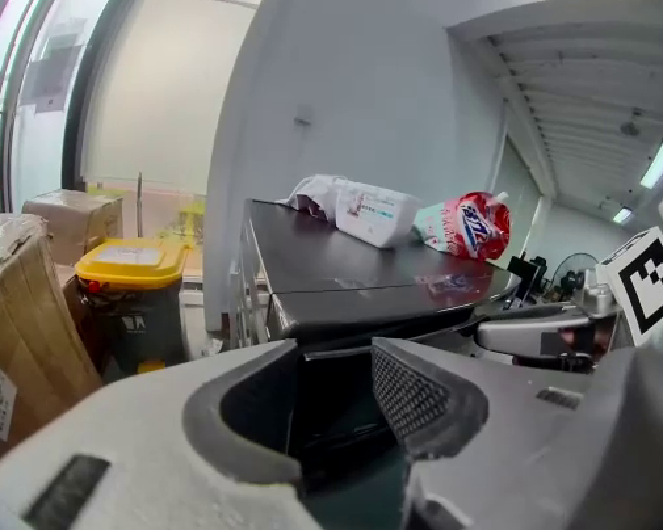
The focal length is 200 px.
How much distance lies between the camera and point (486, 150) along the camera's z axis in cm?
142.5

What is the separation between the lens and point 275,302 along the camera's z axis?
5.22 inches

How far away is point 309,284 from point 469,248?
17.42 inches

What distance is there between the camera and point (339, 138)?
0.881 meters

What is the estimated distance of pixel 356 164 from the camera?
98.0 centimetres

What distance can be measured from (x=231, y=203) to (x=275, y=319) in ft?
2.780

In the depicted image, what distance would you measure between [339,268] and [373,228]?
0.472 feet

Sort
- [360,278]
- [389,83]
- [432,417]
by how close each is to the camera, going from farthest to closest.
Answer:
[389,83] → [360,278] → [432,417]

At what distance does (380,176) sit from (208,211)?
93.1 centimetres

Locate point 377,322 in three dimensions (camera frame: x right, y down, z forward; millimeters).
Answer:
(33, 42, 140)

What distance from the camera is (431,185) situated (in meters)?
1.271

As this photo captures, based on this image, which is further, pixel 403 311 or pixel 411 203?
pixel 411 203

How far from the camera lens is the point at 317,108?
0.771 m

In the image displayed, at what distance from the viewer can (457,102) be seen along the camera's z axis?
1.061m

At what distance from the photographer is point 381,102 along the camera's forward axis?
0.871m

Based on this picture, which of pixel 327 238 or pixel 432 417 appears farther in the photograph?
pixel 327 238

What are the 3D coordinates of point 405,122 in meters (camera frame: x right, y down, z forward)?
(0.452, -0.860, 0.980)

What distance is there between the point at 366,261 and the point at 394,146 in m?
1.101

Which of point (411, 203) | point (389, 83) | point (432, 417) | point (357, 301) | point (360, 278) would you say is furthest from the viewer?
point (389, 83)

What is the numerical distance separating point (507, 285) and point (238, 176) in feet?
3.219

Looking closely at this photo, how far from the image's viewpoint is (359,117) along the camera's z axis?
0.868m

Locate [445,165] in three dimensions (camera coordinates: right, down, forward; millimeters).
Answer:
(873, -738, 1261)

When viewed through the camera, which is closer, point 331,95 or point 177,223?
point 331,95
